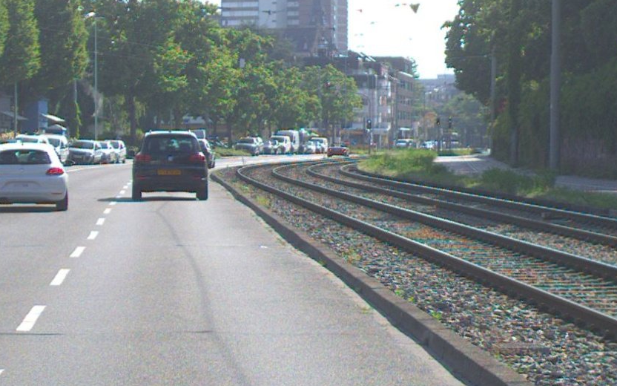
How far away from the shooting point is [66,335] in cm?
1906

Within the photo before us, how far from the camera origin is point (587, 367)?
1637 centimetres

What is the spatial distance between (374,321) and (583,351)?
9.68 ft

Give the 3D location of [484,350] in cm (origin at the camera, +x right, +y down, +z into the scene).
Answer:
(117, 104, 1688)

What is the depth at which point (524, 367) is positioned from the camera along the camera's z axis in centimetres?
1567

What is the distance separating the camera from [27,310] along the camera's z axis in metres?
21.5

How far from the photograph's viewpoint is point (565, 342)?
60.2ft

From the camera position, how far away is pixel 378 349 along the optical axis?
18.0 metres

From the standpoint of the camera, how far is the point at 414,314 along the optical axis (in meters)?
21.4

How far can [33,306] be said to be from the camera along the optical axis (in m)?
21.7

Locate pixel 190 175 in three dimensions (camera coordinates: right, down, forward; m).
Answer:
(-2.76, -0.41, 59.37)

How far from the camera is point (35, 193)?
49.9 m

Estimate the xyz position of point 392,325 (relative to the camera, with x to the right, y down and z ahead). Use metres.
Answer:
(0.67, 1.05, 20.40)
